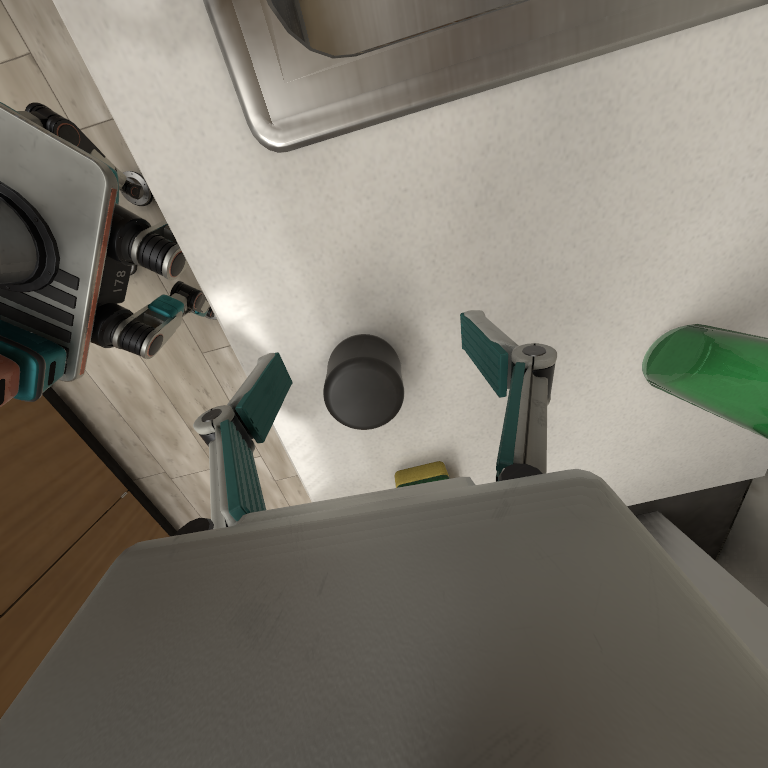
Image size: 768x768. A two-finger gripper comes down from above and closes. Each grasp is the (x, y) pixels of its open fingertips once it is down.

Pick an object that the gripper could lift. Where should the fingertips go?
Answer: [[315, 379], [412, 381]]

